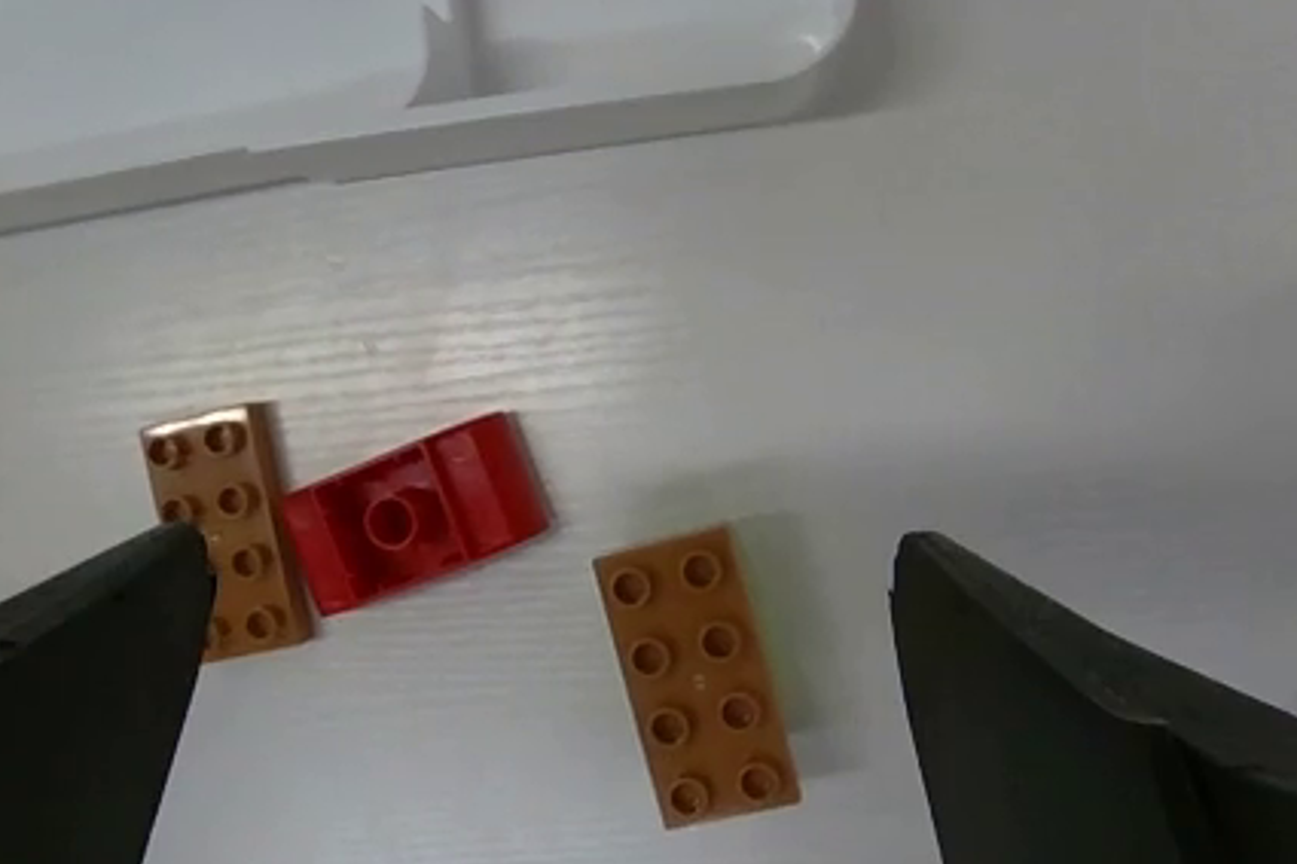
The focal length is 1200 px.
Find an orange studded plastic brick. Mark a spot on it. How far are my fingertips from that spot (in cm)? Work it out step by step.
Where the fingertips would meet: at (544, 557), depth ≈ 14.9 cm
Orange studded plastic brick: at (675, 596), depth ≈ 26.2 cm
Forward = object depth - fingertip depth = 26.2 - 14.9 = 11.3 cm
Right of the fingertips ≈ 2.4 cm
Down from the fingertips ≈ 2.3 cm
Straight-line distance = √(forward² + right² + down²) = √(11.3² + 2.4² + 2.3²) = 11.8 cm
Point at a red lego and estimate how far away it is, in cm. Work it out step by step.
Position in the image: (447, 502)
Edges: (301, 558), (528, 470)
Apparent size = √((528 - 301)² + (558 - 470)²) = 243 px
Real size ≈ 5.9 cm
Distance from the camera = focal length · real size / apparent size = 1200 · 5.9 / 243 = 29.1 cm
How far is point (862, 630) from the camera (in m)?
0.285
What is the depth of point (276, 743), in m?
0.314
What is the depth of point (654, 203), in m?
0.290
